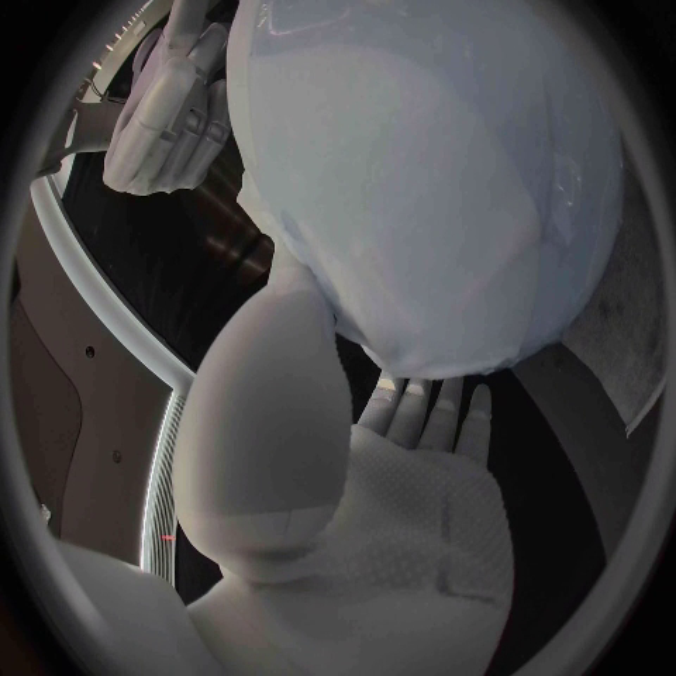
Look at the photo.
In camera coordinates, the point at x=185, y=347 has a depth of 4.5 feet.
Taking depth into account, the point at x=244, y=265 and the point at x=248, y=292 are 0.5 feet apart.
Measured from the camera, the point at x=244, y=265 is 4.2 feet away.
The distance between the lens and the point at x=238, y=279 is 4.3 feet.
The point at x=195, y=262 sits 3.8 feet from the camera.
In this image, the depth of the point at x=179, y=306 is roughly 4.0 feet.
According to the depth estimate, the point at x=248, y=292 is 4.4 feet from the camera.
